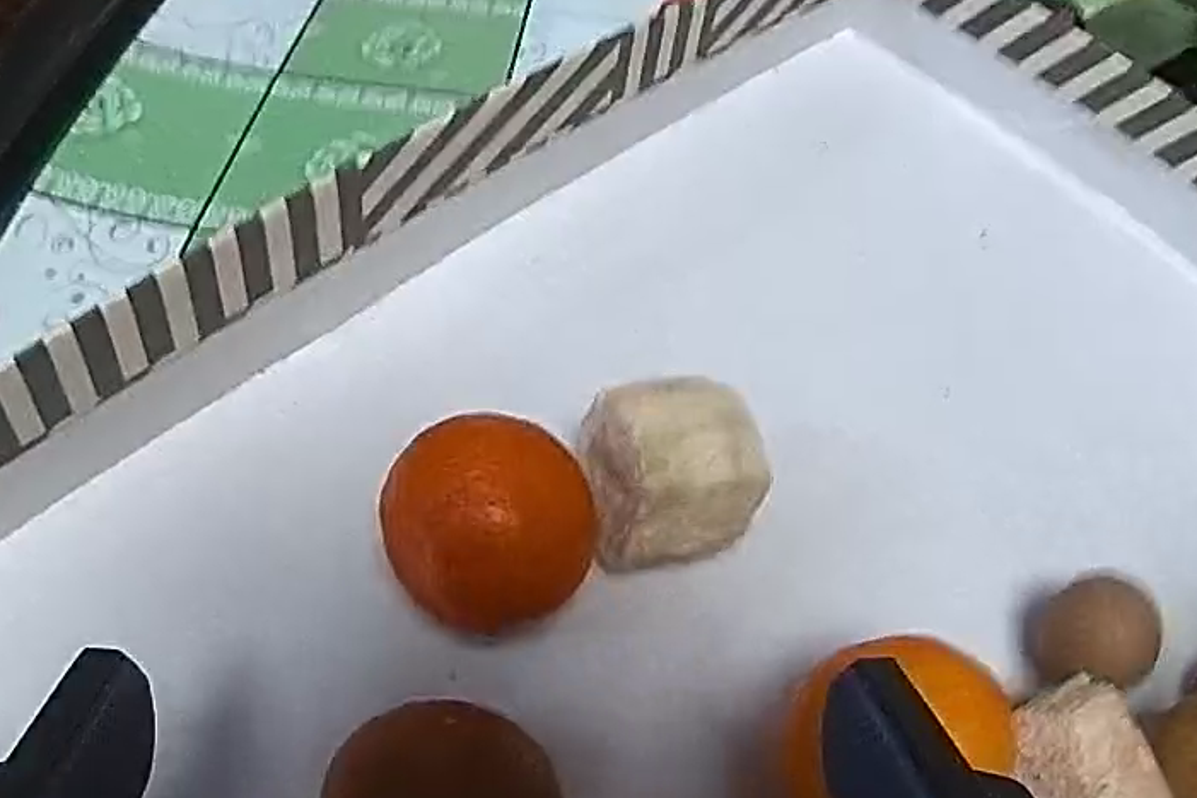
[request] In a Cartesian frame with y pointing up over the image, would subtracting the y of the pale cube seen at column 675, row 475 from the y of the round brown ball give a negative or positive number?
[reply] negative
[request] If the robot pushed the round brown ball sideways toward the orange seen at column 487, row 518, would it push to the left or right, as seen by the camera?
[reply] left
[request] Rotating the picture 90 degrees counterclockwise, which would sit farther right, the round brown ball or the pale cube seen at column 675, row 475?
[reply] the round brown ball
[request] Which side of the round brown ball do I nudge, left or right, so it ends up farther from the middle of the image?
[reply] left
